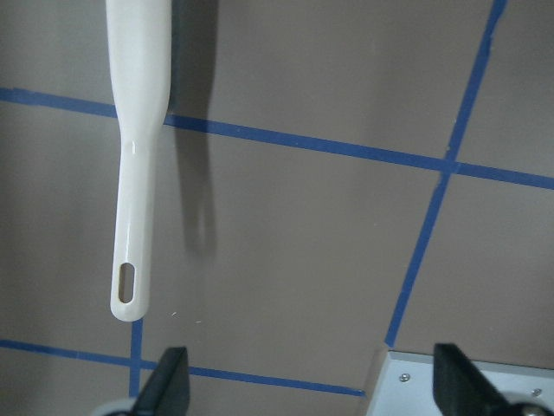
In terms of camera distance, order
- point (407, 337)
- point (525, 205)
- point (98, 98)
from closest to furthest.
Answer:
point (98, 98), point (525, 205), point (407, 337)

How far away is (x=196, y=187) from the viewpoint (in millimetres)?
319

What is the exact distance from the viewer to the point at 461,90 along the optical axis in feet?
0.97

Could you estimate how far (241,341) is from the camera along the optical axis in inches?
15.14

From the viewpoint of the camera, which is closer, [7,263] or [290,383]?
[7,263]

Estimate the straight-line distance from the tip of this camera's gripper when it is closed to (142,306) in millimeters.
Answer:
170

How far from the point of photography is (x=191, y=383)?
16.07 inches

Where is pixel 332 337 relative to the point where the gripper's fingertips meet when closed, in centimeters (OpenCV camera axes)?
(3.8, 6.7, 22.4)

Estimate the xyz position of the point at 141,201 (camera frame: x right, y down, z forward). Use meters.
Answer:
(-0.097, -0.003, 0.276)

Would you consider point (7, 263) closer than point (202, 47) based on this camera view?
No

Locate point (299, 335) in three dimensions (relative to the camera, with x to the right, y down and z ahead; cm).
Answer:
(1.7, 12.4, 38.0)

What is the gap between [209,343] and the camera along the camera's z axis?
386 millimetres

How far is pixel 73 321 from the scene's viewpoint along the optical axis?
37.3cm

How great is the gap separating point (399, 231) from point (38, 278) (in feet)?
1.03

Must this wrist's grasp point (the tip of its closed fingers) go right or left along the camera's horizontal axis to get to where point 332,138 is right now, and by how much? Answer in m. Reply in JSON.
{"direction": "right", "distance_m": 0.028}

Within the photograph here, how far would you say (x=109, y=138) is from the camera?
1.003ft

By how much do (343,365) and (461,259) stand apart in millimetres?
156

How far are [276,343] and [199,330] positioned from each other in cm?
7.4

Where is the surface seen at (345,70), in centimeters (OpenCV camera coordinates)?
(4.6, -9.8, 29.0)

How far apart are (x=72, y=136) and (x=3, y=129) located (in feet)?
0.17

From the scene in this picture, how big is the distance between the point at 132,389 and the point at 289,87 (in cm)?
34.0

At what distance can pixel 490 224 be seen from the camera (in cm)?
33.8

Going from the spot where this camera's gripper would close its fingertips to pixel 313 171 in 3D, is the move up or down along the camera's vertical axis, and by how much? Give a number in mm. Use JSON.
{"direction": "up", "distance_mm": 87}

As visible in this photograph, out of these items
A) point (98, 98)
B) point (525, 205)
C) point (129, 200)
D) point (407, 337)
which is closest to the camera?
point (129, 200)

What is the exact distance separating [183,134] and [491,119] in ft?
0.78

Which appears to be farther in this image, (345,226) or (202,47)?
(345,226)

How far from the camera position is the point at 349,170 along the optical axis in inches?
12.49
